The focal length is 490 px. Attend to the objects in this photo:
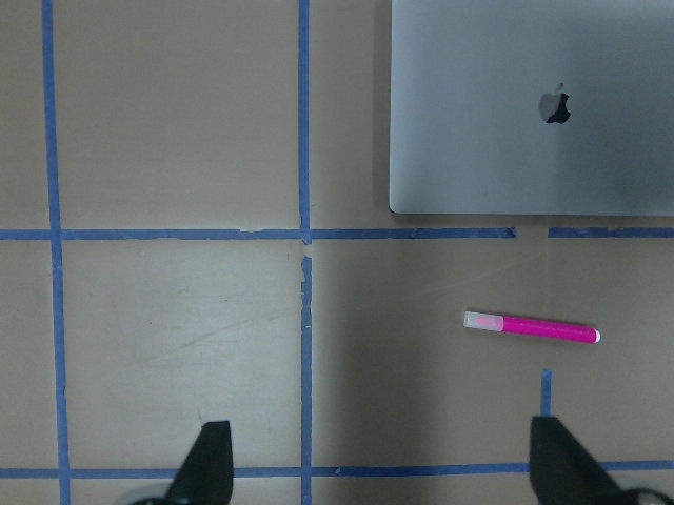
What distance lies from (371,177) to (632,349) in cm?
31.5

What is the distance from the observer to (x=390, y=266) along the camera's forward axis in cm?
47.9

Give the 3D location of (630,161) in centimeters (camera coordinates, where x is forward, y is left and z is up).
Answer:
(46.7, -27.8, 8.9)

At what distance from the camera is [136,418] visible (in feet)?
1.591

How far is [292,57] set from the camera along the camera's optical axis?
46.1 centimetres

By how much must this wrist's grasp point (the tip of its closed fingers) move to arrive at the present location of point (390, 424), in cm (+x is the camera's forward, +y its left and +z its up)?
(33.1, -3.8, -11.4)

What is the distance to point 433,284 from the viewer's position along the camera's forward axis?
1.579 ft

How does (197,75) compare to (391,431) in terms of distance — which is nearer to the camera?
(197,75)

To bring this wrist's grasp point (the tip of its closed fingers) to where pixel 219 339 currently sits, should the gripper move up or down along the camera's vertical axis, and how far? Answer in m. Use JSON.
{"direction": "down", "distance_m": 0.026}

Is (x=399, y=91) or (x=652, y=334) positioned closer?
(x=399, y=91)

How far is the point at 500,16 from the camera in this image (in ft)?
1.490

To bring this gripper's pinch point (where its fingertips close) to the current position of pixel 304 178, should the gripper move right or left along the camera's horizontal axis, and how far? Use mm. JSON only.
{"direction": "left", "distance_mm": 46}

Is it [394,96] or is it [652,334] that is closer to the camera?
[394,96]

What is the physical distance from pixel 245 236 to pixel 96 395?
0.217 meters

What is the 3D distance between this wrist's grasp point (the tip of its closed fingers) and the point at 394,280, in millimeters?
324

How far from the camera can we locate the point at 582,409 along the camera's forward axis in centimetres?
49.4

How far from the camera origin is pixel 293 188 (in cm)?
47.1

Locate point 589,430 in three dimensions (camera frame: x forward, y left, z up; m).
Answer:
(0.496, -0.254, -0.180)

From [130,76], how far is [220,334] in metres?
0.260

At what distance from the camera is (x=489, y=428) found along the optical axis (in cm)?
49.4

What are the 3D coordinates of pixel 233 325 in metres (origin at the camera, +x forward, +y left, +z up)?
(0.480, 0.105, -0.070)

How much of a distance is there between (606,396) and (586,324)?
7.8 centimetres

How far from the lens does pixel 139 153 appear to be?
1.528 feet

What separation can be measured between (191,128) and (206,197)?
0.217 feet

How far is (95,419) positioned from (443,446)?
1.147 ft
